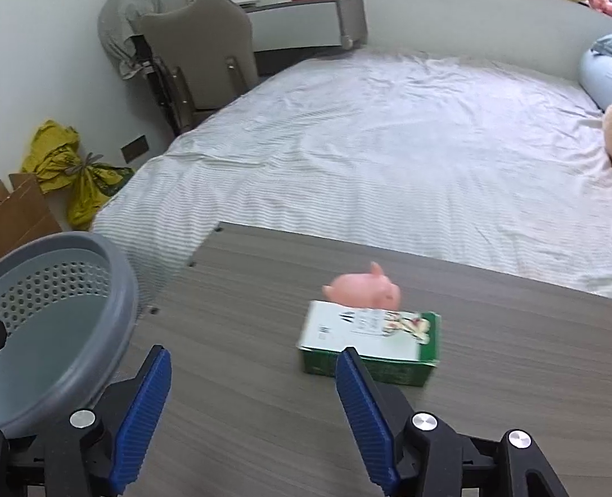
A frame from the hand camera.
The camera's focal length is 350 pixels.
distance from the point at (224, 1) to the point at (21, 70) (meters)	0.85
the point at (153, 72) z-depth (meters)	1.26
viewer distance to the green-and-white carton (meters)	0.18
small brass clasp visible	Nope
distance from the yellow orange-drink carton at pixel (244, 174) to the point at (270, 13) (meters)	Not in the image
